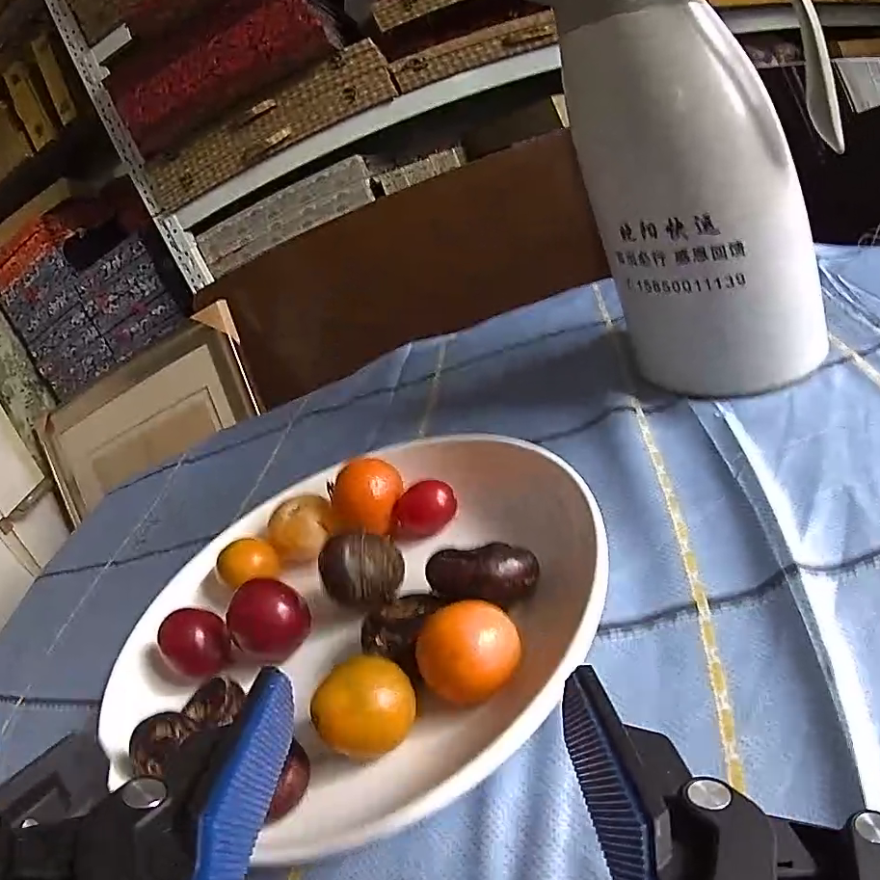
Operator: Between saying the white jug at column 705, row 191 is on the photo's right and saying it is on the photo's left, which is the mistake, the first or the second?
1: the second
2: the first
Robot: 1: the second
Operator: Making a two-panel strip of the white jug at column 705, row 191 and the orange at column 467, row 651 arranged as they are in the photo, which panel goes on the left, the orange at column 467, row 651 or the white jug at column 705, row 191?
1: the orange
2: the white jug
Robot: 1: the orange
